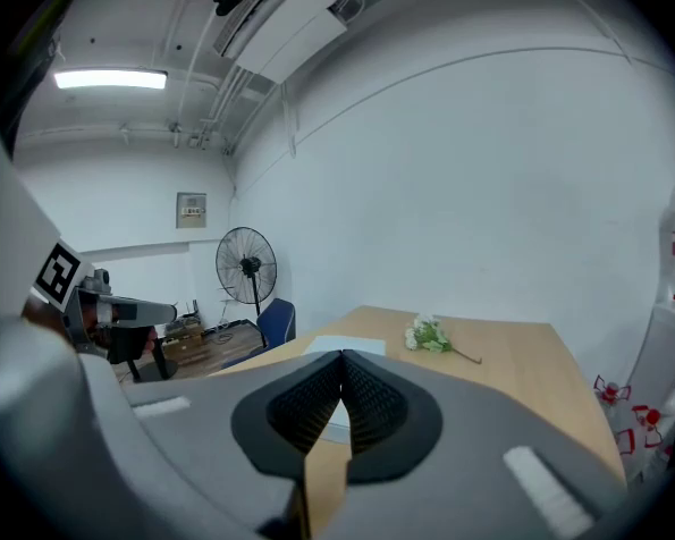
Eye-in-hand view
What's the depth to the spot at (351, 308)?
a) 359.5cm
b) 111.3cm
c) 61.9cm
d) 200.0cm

b

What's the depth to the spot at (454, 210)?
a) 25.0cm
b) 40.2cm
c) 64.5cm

c

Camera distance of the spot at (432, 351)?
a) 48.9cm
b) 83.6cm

a

